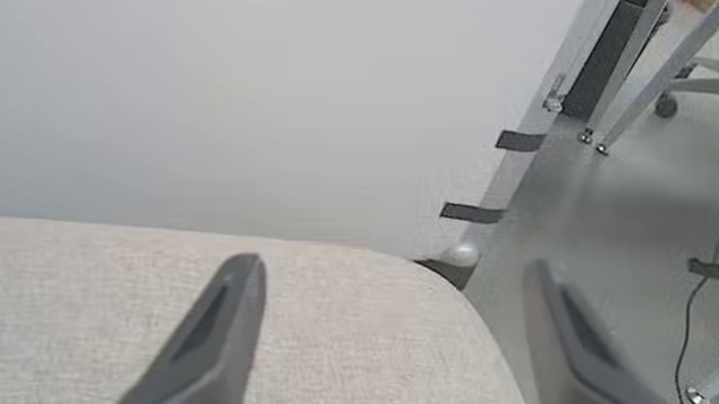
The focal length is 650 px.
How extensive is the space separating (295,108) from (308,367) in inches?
8.68

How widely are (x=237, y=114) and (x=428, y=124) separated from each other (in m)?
0.14

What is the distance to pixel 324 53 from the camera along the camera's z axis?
431 mm

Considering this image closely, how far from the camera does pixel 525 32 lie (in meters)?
0.43

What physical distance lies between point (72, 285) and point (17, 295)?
0.03 m

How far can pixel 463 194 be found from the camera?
50.8cm

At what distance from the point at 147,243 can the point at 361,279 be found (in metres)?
0.13

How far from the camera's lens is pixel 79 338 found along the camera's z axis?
32.2cm

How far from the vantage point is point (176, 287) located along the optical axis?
36.3cm

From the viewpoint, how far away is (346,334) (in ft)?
1.00

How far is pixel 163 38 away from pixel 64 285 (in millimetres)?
169

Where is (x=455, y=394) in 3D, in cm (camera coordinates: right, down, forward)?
(4.3, 8.7, 29.1)

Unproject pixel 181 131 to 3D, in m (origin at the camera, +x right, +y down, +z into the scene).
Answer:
(-0.126, -0.050, 0.464)

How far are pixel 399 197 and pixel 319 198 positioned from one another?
0.06m

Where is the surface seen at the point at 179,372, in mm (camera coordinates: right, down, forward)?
(-23, 22, 82)

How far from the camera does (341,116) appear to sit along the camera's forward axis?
18.15 inches

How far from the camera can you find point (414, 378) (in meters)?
0.29

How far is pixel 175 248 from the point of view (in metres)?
0.38
